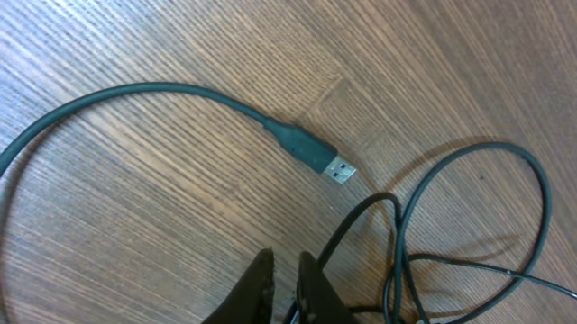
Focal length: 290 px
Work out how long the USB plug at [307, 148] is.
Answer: around 2.1 inches
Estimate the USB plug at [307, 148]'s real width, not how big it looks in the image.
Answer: around 0.5 inches
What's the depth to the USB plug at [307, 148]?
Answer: around 5.6 inches
